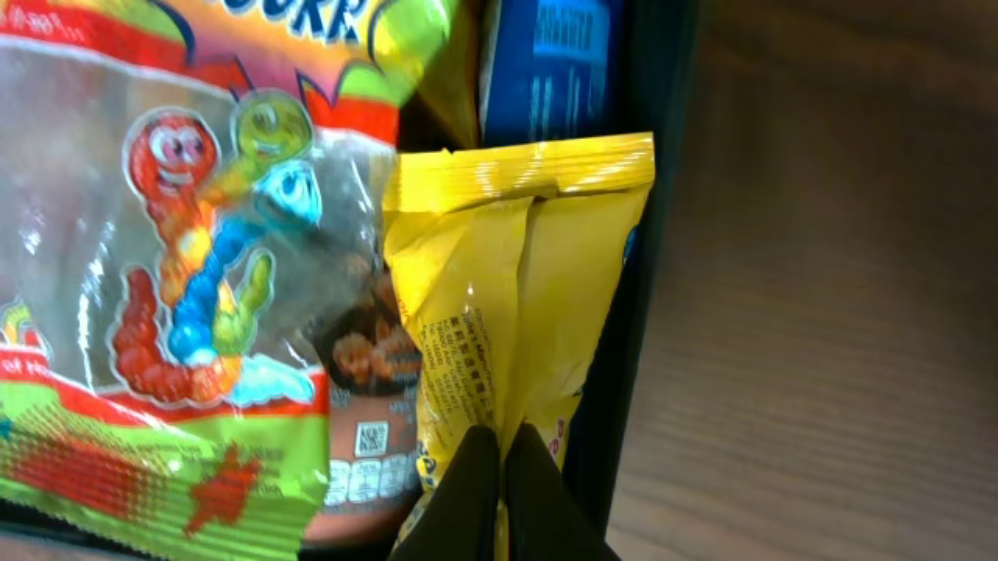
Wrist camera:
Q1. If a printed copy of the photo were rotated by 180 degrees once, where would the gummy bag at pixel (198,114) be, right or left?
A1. right

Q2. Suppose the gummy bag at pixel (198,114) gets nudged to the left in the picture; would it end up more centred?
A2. no

